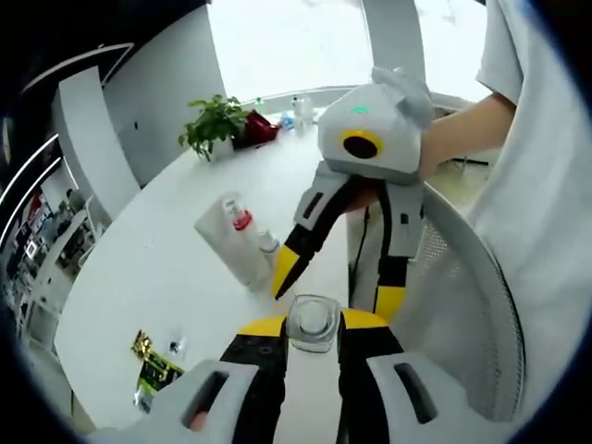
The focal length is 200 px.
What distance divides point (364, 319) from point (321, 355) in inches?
8.62

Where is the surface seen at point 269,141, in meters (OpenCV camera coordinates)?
(-0.168, -0.443, 1.008)

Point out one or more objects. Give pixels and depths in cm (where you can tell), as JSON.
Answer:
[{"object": "potted plant", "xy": [215, 120], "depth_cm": 77.4}, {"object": "white tube", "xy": [231, 239], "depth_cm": 27.9}, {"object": "white shirt", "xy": [546, 139]}, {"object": "white mesh chair", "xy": [462, 296]}]

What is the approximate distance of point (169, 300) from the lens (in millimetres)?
349

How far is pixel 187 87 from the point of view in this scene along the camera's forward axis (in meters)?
1.804

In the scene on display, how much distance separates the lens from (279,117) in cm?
149.3

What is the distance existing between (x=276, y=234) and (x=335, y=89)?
2084 mm

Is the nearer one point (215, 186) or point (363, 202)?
point (363, 202)

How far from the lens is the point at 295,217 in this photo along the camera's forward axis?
17.2 centimetres

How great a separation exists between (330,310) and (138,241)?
0.753 m

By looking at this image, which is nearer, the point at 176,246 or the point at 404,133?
the point at 404,133

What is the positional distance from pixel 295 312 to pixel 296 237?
7.7 cm

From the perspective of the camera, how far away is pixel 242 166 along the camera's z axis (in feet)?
2.642

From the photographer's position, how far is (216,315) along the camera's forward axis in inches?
12.47

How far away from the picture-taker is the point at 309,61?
1.652 metres

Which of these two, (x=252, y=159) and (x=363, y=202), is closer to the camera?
(x=363, y=202)

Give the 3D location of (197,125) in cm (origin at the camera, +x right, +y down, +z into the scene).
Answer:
(-50.2, -47.1, 78.0)

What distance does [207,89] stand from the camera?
6.108 ft
